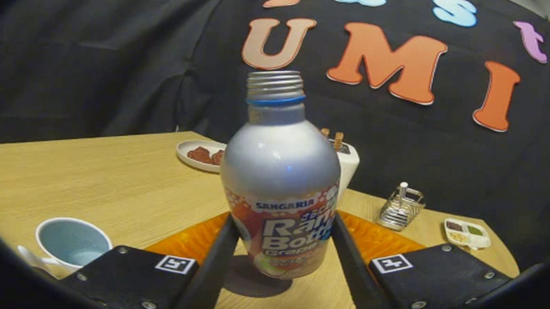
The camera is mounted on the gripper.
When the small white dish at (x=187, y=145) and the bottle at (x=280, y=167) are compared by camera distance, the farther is the small white dish.
